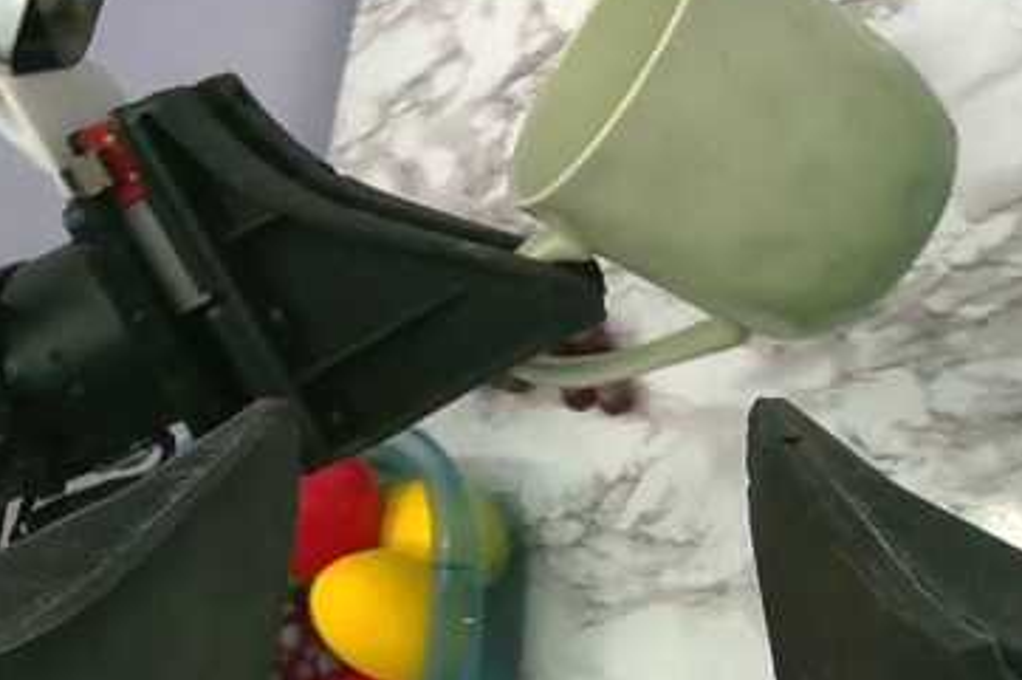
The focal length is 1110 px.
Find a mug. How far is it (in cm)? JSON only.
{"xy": [732, 142], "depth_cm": 25.2}
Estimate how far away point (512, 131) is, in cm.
75.6
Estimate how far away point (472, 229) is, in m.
0.30
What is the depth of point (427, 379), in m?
0.28
